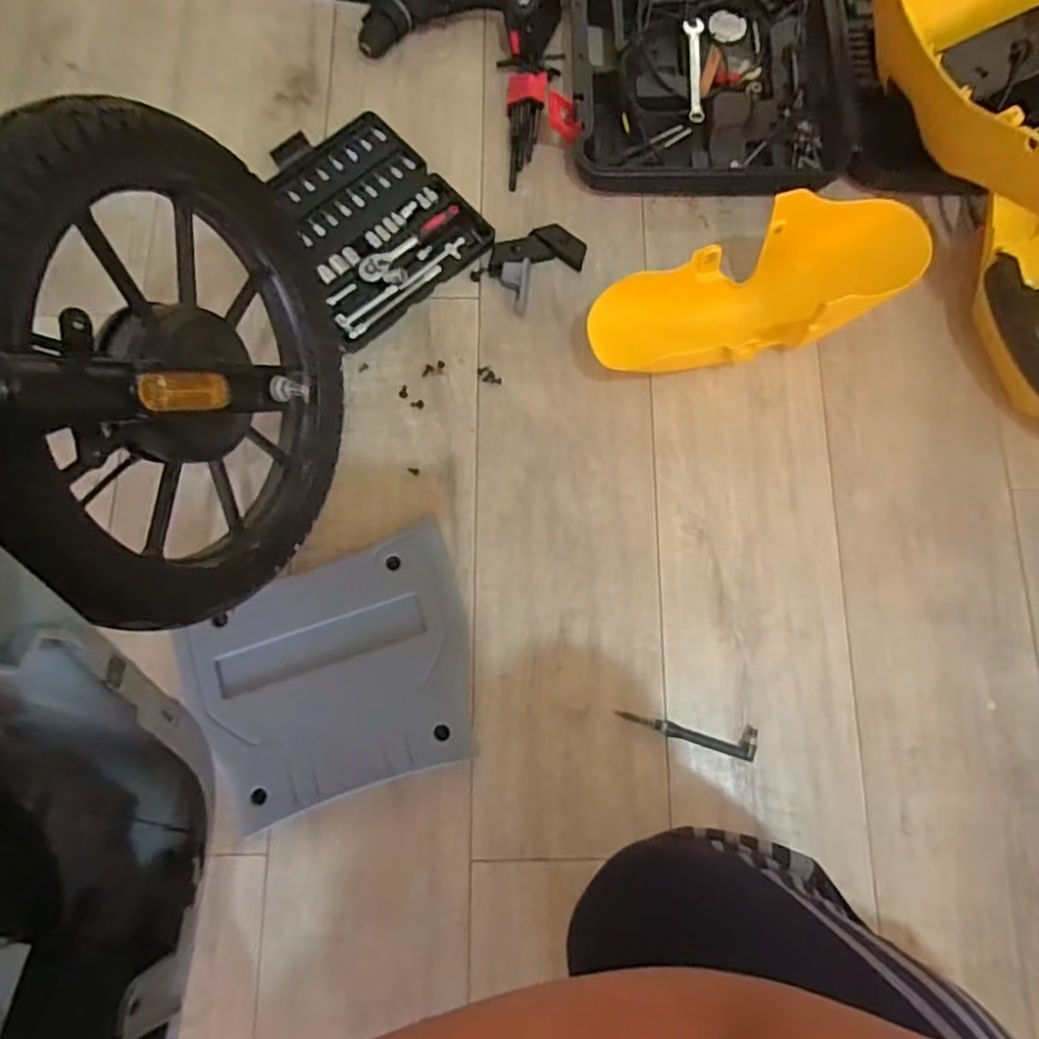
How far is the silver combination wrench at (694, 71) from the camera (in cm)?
80.0
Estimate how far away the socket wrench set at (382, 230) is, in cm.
77.0
